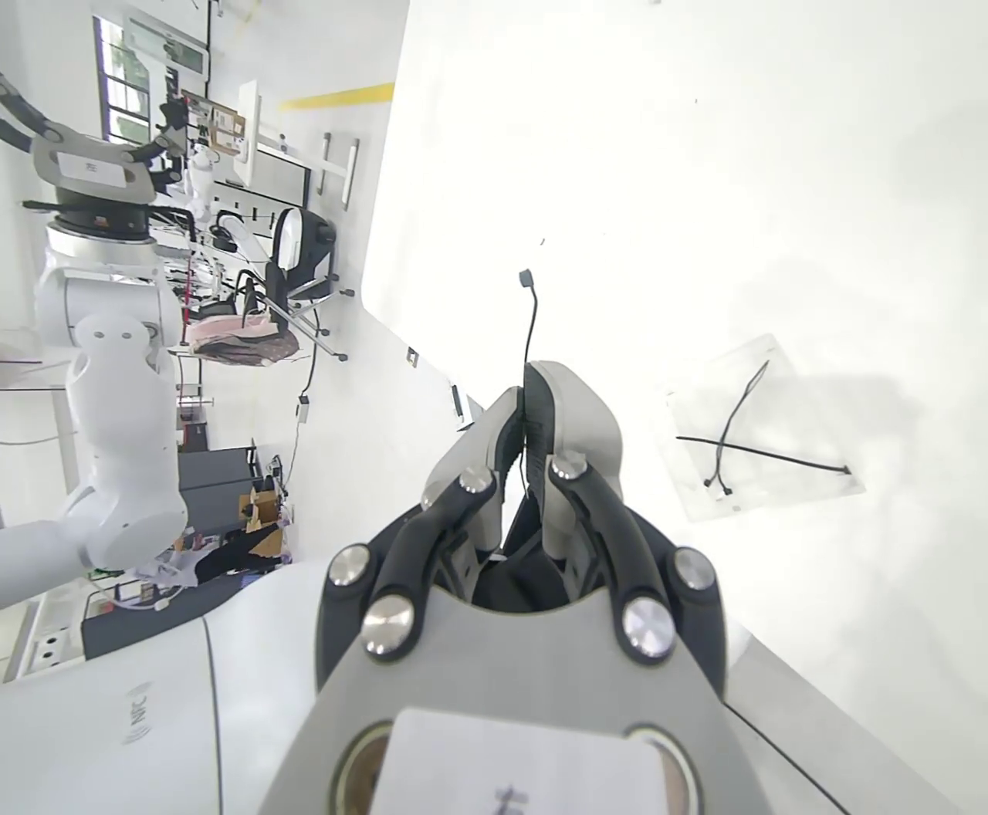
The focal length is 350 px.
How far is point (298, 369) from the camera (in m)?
3.483
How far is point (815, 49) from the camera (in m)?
0.208
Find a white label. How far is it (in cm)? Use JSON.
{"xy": [444, 762], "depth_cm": 4.3}
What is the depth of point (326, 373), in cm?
298.7
